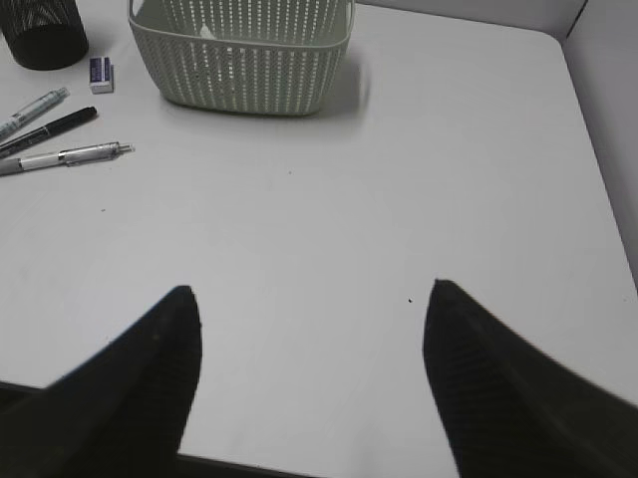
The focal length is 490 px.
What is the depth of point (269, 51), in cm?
42.6
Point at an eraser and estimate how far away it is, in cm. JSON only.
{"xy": [101, 73], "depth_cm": 50.0}
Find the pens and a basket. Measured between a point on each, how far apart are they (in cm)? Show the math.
Pens: at (62, 157), depth ≈ 43.4 cm
Basket: at (244, 55), depth ≈ 43.2 cm
Offset across the image ≈ 18.4 cm
Depth offset = 43.4 - 43.2 = 0.2 cm
Distance = √(offset across the image² + depth offset²) = √(18.4² + 0.2²) = 18.4 cm
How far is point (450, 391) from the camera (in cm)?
10.4
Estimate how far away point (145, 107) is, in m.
0.492
